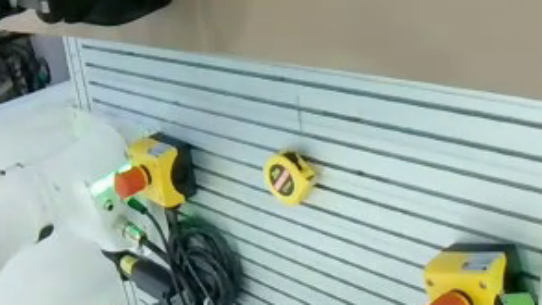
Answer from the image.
Operator: How wide is the yellow tape measure near 291,176 where the fingers would close on it?
a) 0.059 m b) 0.205 m c) 0.110 m d) 0.032 m
Robot: a)
Operator: Along the viewing direction, how far away is the yellow tape measure near 291,176?
a) 0.751 m b) 3.415 m c) 2.062 m d) 1.245 m
Robot: a)
